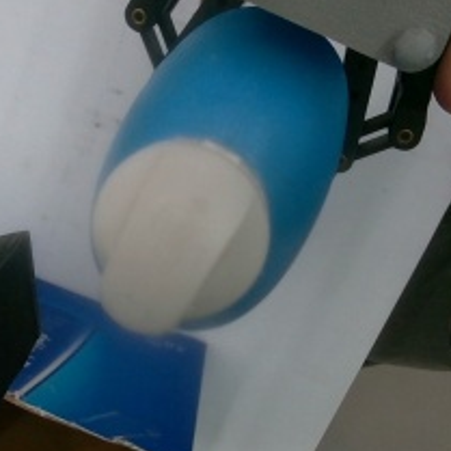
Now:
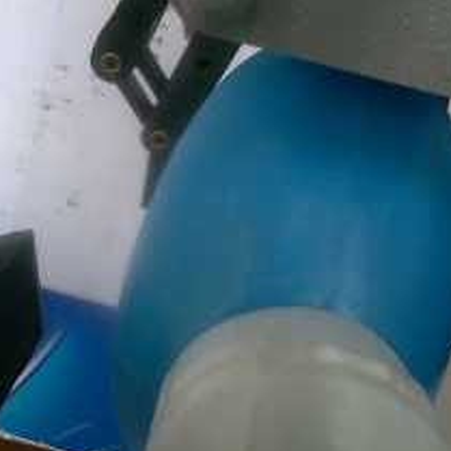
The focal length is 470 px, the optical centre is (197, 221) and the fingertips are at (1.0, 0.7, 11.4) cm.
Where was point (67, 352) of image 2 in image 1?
[96, 349]
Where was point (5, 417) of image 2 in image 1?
[40, 397]
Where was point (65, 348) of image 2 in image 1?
[93, 345]
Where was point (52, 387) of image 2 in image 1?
[83, 376]
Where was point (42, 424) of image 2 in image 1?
[74, 406]
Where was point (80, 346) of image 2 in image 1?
[107, 345]
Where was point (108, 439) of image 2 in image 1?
[133, 428]
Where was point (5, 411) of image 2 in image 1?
[39, 392]
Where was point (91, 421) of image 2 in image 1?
[116, 411]
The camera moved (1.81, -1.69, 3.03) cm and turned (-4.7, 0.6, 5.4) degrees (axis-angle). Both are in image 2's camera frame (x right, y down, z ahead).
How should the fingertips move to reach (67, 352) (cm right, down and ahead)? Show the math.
Same point in image 1: (96, 349)
Lens distortion: small
Without the rotation = (96, 349) rotated by (4.7, -0.6, -5.4) degrees = (103, 318)
Shift in x = 103 − 67 = 36 px
Pixels from centre = 103 − 197 = -94 px
Depth = (focal length × move right − pixels from centre × move ahead) ÷ shift = (470 × 1.81 − (-94) × 3.03) ÷ 36 = (850.7 − (-284.82)) ÷ 36 = 1135.52 ÷ 36 = 31.5 cm
Right of the camera = (x − centre x) × depth ÷ focal length = (67 − 197) × 31.5 ÷ 470 = -8.7 cm
Down from the camera = (y − centre y) × depth ÷ focal length = (352 − 221) × 31.5 ÷ 470 = 8.8 cm
From the fingertips = (right, down, depth) − fingertips = (-8.7, 8.8, 31.5) − (1.0, 0.7, 11.4) = (-9.7, 8.1, 20.1) cm
Between the fingers? no
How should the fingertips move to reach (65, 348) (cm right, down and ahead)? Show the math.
Same point in image 1: (93, 345)
Lens distortion: small
Without the rotation = (93, 345) rotated by (4.7, -0.6, -5.4) degrees = (100, 314)
Shift in x = 100 − 65 = 35 px
Pixels from centre = 100 − 197 = -97 px
Depth = (focal length × move right − pixels from centre × move ahead) ÷ shift = (470 × 1.81 − (-97) × 3.03) ÷ 35 = (850.7 − (-293.91)) ÷ 35 = 1144.61 ÷ 35 = 32.7 cm
Right of the camera = (x − centre x) × depth ÷ focal length = (65 − 197) × 32.7 ÷ 470 = -9.2 cm
Down from the camera = (y − centre y) × depth ÷ focal length = (348 − 221) × 32.7 ÷ 470 = 8.8 cm
From the fingertips = (right, down, depth) − fingertips = (-9.2, 8.8, 32.7) − (1.0, 0.7, 11.4) = (-10.2, 8.1, 21.3) cm
Between the fingers? no
